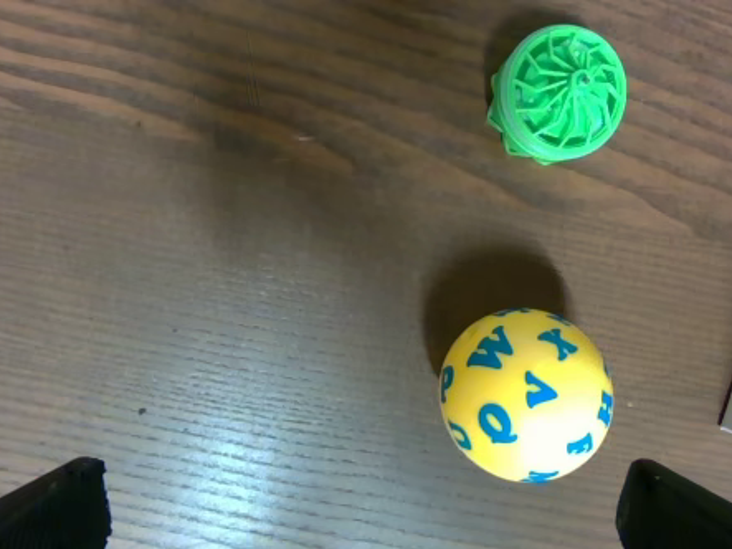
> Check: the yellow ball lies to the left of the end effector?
no
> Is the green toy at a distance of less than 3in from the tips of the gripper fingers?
no
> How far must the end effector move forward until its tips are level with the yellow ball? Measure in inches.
3.1in ahead.
